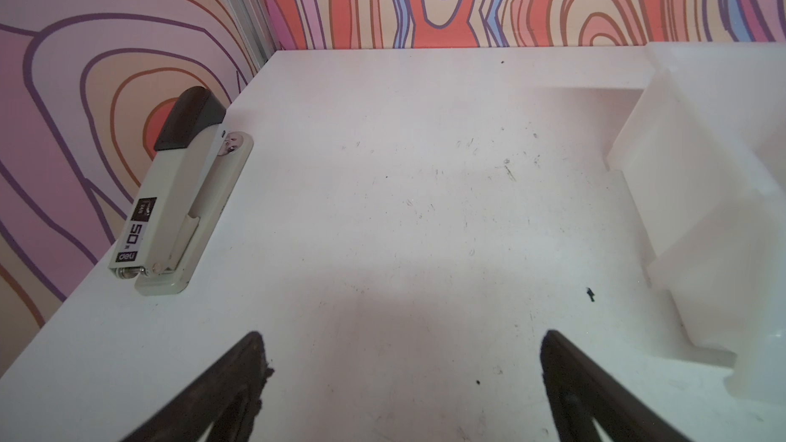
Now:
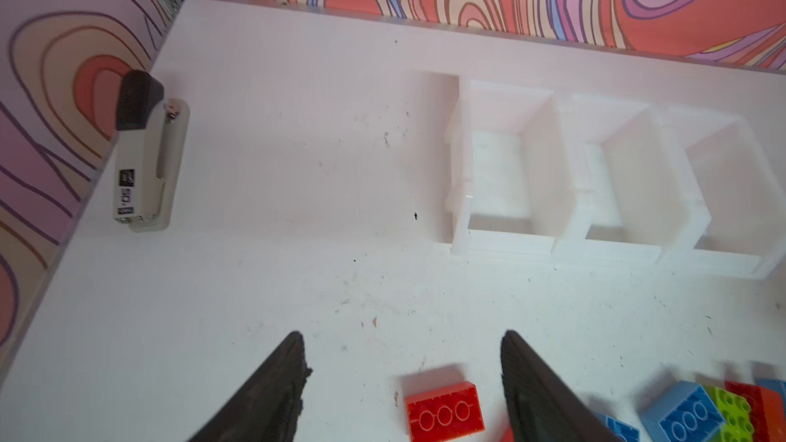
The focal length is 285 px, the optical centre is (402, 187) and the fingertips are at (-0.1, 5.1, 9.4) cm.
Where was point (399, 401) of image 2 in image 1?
out of view
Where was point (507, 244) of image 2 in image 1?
out of view
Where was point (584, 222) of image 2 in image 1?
out of view
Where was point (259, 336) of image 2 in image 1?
out of view
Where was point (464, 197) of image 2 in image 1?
[781, 237]
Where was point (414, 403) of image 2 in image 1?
out of view
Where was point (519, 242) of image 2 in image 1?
out of view
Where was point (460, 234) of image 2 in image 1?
[767, 342]
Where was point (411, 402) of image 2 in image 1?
out of view
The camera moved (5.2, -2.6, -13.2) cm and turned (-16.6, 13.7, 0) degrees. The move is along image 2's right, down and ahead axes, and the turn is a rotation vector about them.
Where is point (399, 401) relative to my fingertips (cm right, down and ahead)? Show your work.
Match in image 1: out of view, so can't triangulate
Depth ≈ 26.4 cm
Right of the camera ≈ -0.3 cm
Down from the camera ≈ 18.6 cm
From the fingertips = (right, down, depth) − fingertips = (-0.3, 18.6, 26.4) − (-0.1, 5.1, 9.4) = (-0.2, 13.5, 17.0) cm
Would the fingertips close on that exact spot? no
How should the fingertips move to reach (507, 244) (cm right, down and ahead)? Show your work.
Match in image 1: out of view, so can't triangulate
Depth ≈ 29.1 cm
Right of the camera ≈ 10.7 cm
Down from the camera ≈ 5.5 cm
From the fingertips = (right, down, depth) − fingertips = (10.7, 5.5, 29.1) − (-0.1, 5.1, 9.4) = (10.8, 0.4, 19.7) cm
Would the fingertips close on that exact spot? no
